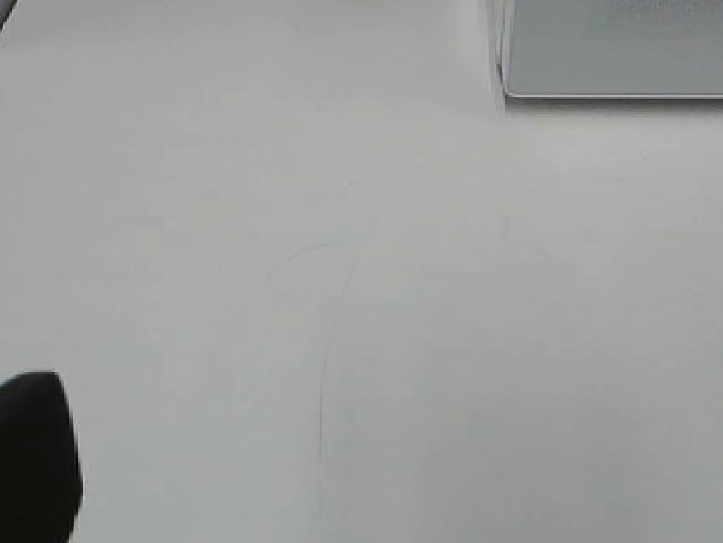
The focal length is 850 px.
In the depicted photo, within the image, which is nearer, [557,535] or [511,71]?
[557,535]

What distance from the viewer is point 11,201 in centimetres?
51.7

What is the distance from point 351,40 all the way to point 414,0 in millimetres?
65

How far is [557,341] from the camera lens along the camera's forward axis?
0.43 metres

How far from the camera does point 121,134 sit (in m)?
0.55

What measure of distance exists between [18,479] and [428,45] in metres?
0.52

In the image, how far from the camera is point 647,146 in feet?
1.68

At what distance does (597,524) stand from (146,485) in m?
0.20

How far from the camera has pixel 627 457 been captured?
1.271 ft

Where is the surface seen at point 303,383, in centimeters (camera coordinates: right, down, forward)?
(-2.8, 5.4, 42.3)

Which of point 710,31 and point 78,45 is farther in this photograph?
point 78,45

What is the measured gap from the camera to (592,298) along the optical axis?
44.5 cm

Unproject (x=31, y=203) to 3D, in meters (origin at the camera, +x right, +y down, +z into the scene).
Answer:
(-0.193, -0.041, 0.515)

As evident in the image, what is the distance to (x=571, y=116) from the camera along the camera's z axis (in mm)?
534

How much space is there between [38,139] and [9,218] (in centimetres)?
6.8

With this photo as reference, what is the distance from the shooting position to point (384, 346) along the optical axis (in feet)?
1.42

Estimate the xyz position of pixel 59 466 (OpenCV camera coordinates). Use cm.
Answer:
(-4.1, 2.6, 12.0)

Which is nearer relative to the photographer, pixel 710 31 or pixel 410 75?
pixel 710 31

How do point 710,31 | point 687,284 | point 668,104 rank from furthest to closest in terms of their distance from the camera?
point 668,104
point 710,31
point 687,284

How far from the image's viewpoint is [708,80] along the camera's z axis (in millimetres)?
505

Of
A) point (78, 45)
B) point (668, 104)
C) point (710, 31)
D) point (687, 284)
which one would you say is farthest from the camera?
point (78, 45)

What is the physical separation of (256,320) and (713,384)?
229 millimetres

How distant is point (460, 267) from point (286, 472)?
145 millimetres
